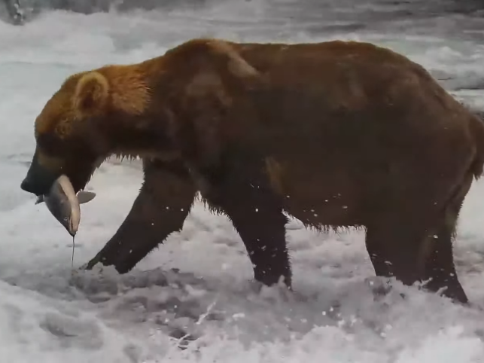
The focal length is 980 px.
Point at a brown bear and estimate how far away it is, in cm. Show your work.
Position in the image: (275, 150)
Endpoints: (37, 123), (479, 174)
Span in the image = sqrt((479 - 37)**2 + (174 - 123)**2) = 445 px
Real span ~ 196.6 cm
Distance from the camera = focal length * real span / span in the image = 980 * 196.6 / 445 = 433.0 cm
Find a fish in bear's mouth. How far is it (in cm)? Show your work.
Position in the image: (65, 203)
Endpoints: (55, 180), (76, 234)
Span in the image = sqrt((76 - 55)**2 + (234 - 180)**2) = 58 px
Real span ~ 25.8 cm
Distance from the camera = focal length * real span / span in the image = 980 * 25.8 / 58 = 435.9 cm
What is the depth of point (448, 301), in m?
4.341
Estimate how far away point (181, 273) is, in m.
4.397
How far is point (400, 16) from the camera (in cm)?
452.8
